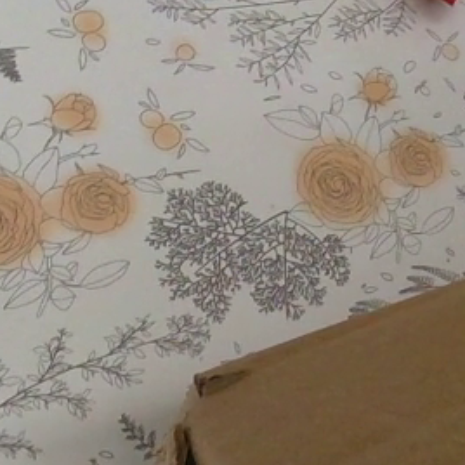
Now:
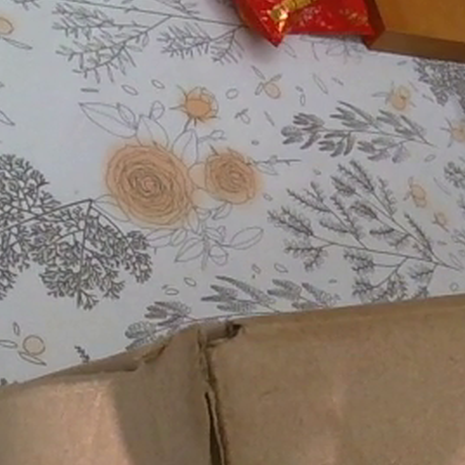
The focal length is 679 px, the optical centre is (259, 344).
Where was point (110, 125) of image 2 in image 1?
[294, 130]
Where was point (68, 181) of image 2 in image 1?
[263, 196]
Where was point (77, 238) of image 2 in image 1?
[278, 252]
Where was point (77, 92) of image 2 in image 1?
[260, 103]
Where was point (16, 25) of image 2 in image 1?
[197, 47]
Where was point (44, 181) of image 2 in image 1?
[242, 201]
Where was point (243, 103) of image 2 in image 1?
[422, 74]
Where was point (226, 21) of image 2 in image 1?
out of view
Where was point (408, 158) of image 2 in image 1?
out of view
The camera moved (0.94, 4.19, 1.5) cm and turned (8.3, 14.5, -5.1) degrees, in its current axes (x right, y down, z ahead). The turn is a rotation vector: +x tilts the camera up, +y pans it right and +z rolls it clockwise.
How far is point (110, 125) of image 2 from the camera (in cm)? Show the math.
Same point in image 1: (294, 130)
Lens distortion: small
Without the rotation = (294, 130) rotated by (-8.3, -14.5, 5.1) degrees = (136, 228)
Disparity in y = 228 - 125 = 103 px
Pixels from centre = 228 - 344 = -116 px
Depth = (focal length * move down - pixels from centre * move ahead) / disparity = (679 * 4.19 - (-116) * 1.5) / 103 = (2845.01 - (-174)) / 103 = 3019.01 / 103 = 29.3 cm
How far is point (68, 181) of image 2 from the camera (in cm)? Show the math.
Same point in image 1: (263, 196)
Lens distortion: small
Without the rotation = (263, 196) rotated by (-8.3, -14.5, 5.1) degrees = (98, 287)
Disparity in y = 287 - 181 = 106 px
Pixels from centre = 287 - 344 = -57 px
Depth = (focal length * move down - pixels from centre * move ahead) / disparity = (679 * 4.19 - (-57) * 1.5) / 106 = (2845.01 - (-85.5)) / 106 = 2930.51 / 106 = 27.6 cm
